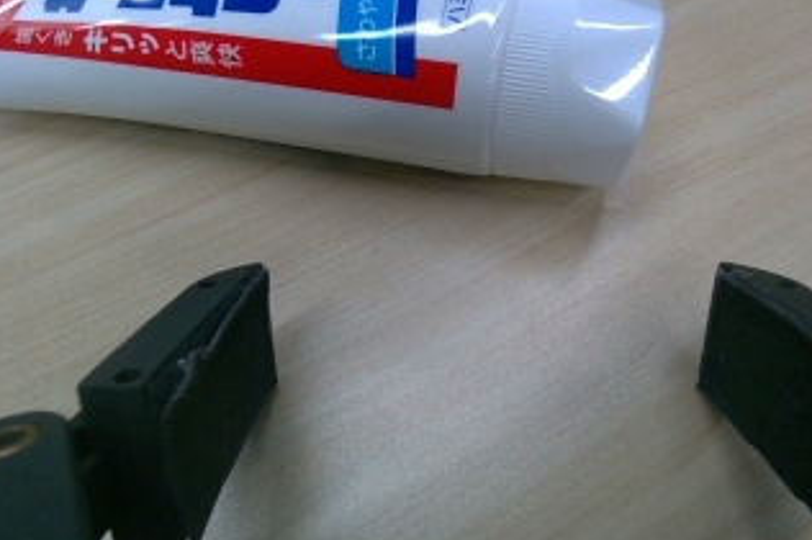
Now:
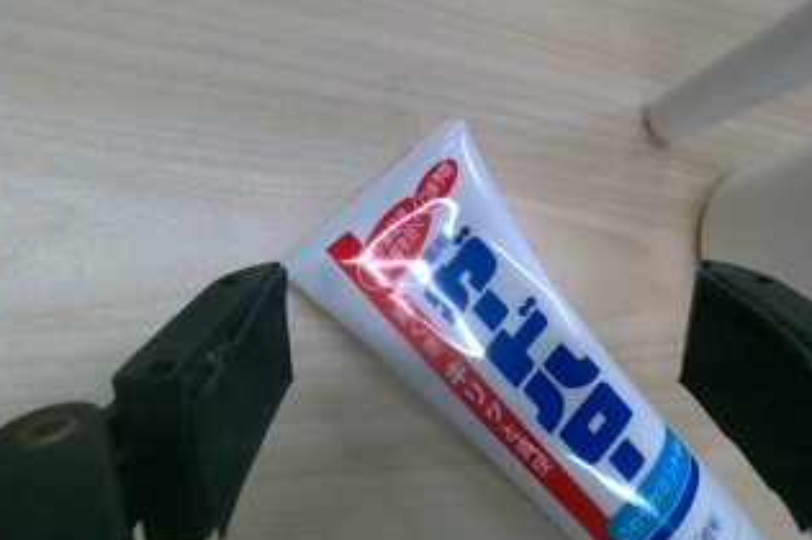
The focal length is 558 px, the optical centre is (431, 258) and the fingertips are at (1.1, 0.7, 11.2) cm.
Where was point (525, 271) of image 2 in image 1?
out of view
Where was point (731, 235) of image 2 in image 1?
out of view
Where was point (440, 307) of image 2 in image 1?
[63, 9]
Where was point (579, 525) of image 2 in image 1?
[311, 91]
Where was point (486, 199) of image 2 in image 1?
out of view
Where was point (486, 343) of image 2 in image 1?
out of view
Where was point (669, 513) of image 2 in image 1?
out of view
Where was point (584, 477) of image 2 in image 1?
[277, 27]
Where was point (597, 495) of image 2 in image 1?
[304, 34]
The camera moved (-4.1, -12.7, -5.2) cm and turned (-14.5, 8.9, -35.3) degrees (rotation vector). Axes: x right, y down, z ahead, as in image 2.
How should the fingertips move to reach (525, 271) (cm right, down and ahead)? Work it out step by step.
Match in image 1: out of view, so can't triangulate
Depth ≈ 13.7 cm
Right of the camera = (x − centre x) × depth / focal length = (525 − 431) × 13.7 / 558 = 2.3 cm
Down from the camera = (y − centre y) × depth / focal length = (271 − 258) × 13.7 / 558 = 0.3 cm
From the fingertips = (right, down, depth) − fingertips = (2.3, 0.3, 13.7) − (1.1, 0.7, 11.2) = (1.2, -0.4, 2.5) cm
If I closed now, would that point be between the fingertips? no
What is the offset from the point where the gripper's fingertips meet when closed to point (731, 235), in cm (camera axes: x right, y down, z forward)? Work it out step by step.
Match in image 1: out of view, so can't triangulate
Depth ≈ 18.3 cm
Right of the camera = (x − centre x) × depth / focal length = (731 − 431) × 18.3 / 558 = 9.8 cm
Down from the camera = (y − centre y) × depth / focal length = (235 − 258) × 18.3 / 558 = -0.8 cm
From the fingertips = (right, down, depth) − fingertips = (9.8, -0.8, 18.3) − (1.1, 0.7, 11.2) = (8.7, -1.5, 7.1) cm
If I closed now, would that point be between the fingertips? no
